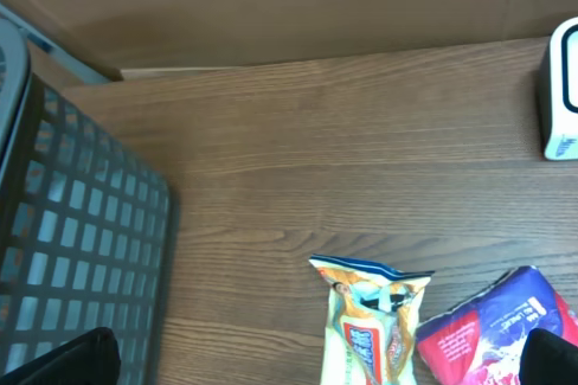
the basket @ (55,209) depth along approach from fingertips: 229 mm
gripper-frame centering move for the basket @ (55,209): left 224 mm; down 70 mm
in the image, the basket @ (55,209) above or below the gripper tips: above
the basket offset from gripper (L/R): left 224 mm
